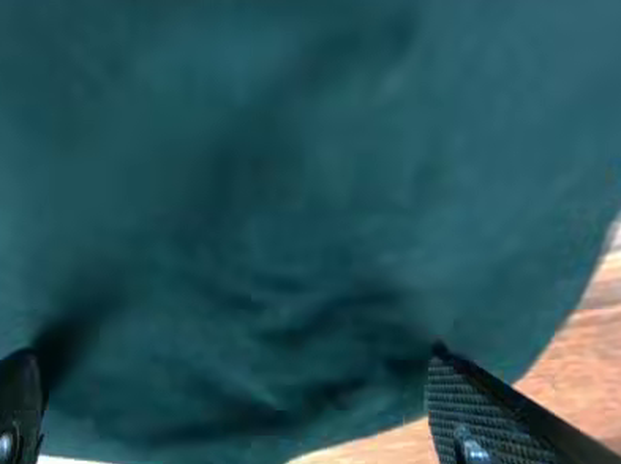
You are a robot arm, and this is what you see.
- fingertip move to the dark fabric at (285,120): 0.2 inches right / 1.9 inches up / 0.2 inches forward
